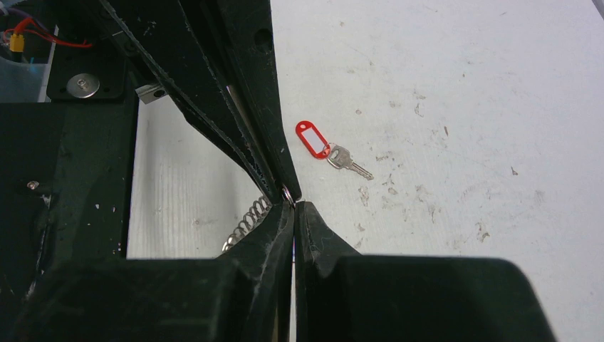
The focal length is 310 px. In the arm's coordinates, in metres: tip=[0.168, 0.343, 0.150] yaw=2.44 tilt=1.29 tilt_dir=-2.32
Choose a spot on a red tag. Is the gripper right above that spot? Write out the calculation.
Red tag: pixel (309, 135)
Going straight down, the gripper lands at: (272, 254)
Gap right in the image ≈ 0.037 m
Gap up in the image ≈ 0.127 m
Image right, in the arm's axes = (cos(yaw), sin(yaw)) = (cos(2.44), sin(2.44)) = (-0.764, 0.645)
Image up, in the arm's axes = (-sin(yaw), cos(yaw)) = (-0.645, -0.764)
Move = gap right × image right + gap up × image up = 0.037 × (-0.764, 0.645) + 0.127 × (-0.645, -0.764) = (-0.110, -0.073) m
New position = tip + move = (0.168, 0.343) + (-0.110, -0.073) = (0.058, 0.270) m
Length of the move = √((-0.110)² + (-0.073)²) = 0.132 m
Lined up (within 0.02 m)? 0.132 ≥ 0.02, so no
